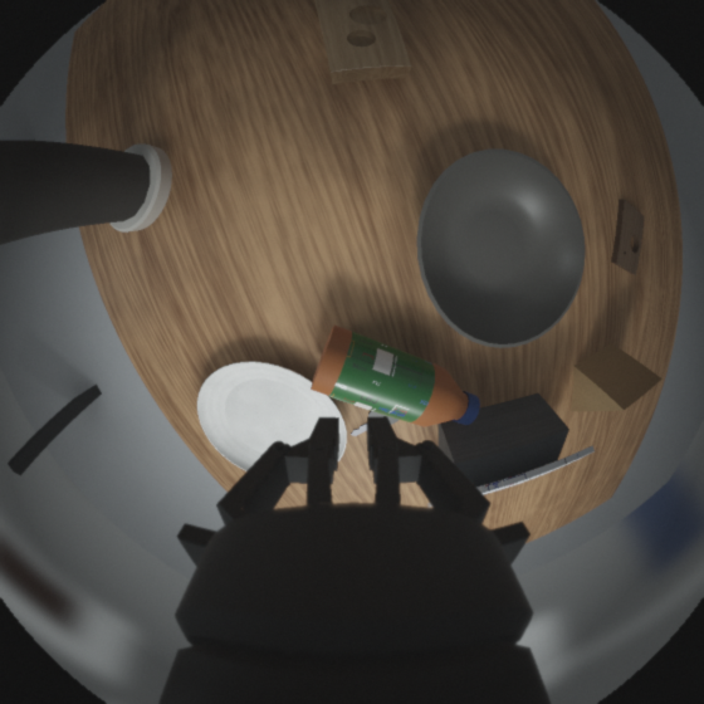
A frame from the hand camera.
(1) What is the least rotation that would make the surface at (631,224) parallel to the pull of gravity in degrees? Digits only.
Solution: 90
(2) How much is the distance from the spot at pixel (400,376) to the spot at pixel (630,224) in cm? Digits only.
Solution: 32.3
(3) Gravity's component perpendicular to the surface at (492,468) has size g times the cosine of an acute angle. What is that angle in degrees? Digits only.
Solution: 0
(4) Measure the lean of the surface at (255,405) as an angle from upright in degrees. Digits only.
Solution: 90
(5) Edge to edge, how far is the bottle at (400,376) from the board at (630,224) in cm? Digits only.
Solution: 22.7
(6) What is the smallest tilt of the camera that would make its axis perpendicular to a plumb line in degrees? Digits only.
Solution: 65
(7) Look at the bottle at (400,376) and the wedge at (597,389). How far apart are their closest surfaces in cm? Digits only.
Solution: 14.7
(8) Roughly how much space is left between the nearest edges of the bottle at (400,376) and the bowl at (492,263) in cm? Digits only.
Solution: 3.6
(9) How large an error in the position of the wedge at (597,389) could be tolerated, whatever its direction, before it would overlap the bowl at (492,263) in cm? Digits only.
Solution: 10.7
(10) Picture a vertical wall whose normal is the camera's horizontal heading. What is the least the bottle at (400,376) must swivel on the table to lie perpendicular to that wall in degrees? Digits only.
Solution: 71
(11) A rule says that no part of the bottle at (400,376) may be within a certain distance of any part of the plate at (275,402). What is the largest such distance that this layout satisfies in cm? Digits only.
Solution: 0.5
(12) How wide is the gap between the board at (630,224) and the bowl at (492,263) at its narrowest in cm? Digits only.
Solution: 9.9
